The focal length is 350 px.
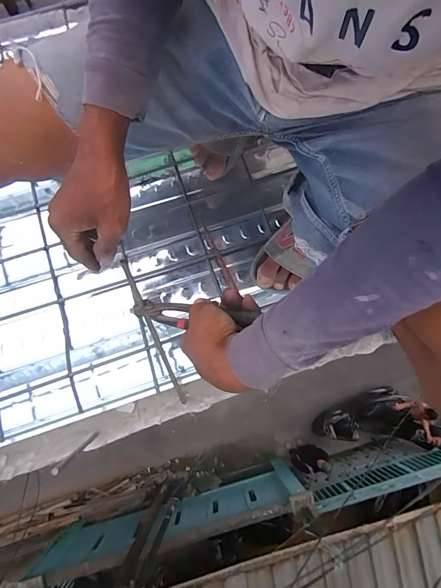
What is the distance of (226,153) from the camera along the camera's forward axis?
25.81 inches

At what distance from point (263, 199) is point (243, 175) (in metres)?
0.069

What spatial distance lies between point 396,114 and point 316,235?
166 mm

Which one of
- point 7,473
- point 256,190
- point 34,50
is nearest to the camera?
point 34,50

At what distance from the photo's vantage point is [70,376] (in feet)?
1.900

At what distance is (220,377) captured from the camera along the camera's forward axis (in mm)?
300

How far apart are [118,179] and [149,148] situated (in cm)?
15.2

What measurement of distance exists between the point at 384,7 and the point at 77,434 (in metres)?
0.693

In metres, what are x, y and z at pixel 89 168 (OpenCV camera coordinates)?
(-0.132, -0.128, 0.347)

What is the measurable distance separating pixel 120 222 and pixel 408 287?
28.2 cm

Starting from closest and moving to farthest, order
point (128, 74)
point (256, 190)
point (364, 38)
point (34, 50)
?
point (364, 38) < point (128, 74) < point (34, 50) < point (256, 190)

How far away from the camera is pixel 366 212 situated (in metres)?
0.350

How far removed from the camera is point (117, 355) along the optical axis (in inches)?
24.91

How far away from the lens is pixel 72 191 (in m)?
0.359

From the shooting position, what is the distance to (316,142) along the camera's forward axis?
415mm

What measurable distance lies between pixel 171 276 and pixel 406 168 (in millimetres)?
412

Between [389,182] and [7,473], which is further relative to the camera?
[7,473]

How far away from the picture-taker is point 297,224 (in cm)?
50.2

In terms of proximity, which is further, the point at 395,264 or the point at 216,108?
the point at 216,108

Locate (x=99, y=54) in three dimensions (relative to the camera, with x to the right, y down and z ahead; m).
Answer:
(-0.113, -0.224, 0.319)

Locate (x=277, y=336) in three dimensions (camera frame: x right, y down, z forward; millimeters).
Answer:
(45, 33, 275)

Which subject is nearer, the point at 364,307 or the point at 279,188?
the point at 364,307

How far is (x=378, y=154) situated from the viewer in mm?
360
